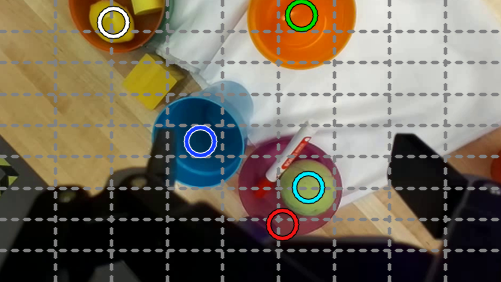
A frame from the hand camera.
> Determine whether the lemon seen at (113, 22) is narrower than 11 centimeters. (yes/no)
yes
